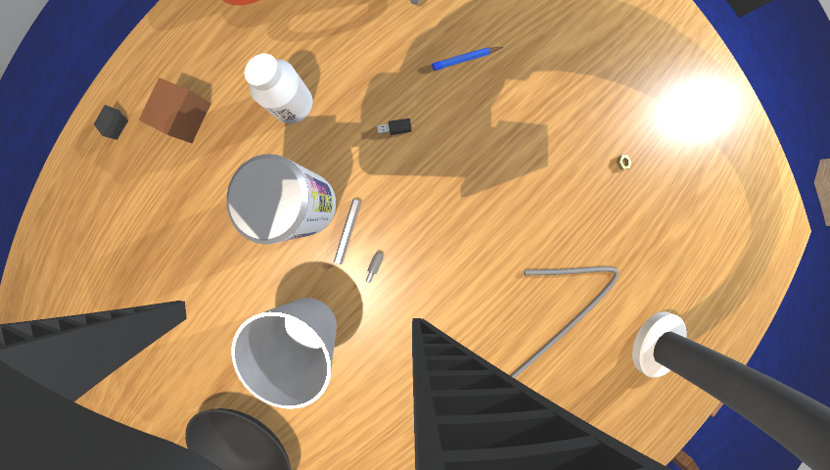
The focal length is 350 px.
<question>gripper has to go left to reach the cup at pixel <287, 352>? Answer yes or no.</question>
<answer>Yes</answer>
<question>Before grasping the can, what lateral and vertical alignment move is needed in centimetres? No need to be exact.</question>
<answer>left by 4, then up by 6</answer>
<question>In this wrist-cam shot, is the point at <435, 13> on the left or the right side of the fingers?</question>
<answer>right</answer>
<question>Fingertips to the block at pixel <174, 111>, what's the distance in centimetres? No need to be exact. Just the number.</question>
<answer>30</answer>
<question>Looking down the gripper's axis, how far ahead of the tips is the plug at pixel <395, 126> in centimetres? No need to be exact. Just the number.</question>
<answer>21</answer>
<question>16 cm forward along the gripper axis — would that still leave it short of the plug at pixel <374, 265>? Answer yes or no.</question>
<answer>Yes</answer>
